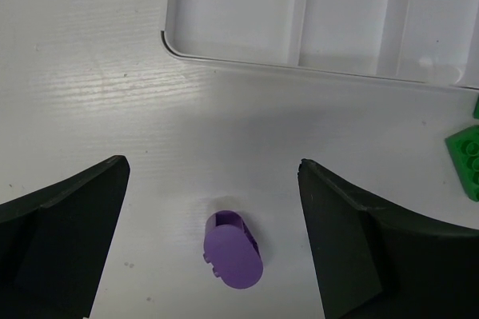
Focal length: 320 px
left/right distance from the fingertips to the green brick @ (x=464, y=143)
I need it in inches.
8.8 in right
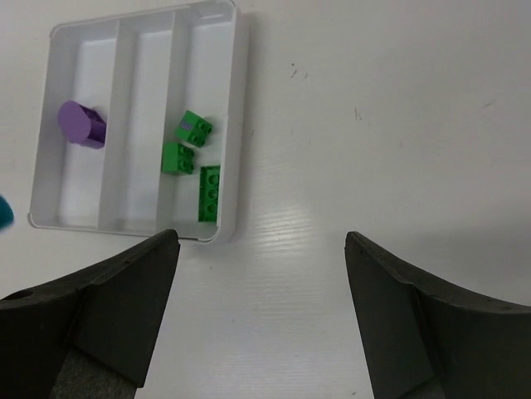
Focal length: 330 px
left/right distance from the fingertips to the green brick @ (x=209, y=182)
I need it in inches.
2.6 in left
